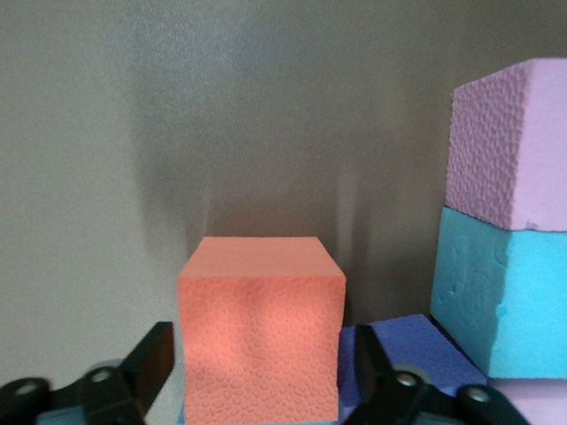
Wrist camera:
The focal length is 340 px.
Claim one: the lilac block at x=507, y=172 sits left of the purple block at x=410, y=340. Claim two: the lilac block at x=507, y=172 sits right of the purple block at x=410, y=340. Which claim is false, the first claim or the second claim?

the first claim

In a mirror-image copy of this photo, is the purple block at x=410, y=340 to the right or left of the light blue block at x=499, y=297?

right

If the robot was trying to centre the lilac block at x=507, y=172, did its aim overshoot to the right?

no

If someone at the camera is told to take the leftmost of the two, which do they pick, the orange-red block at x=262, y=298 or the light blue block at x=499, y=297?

the orange-red block

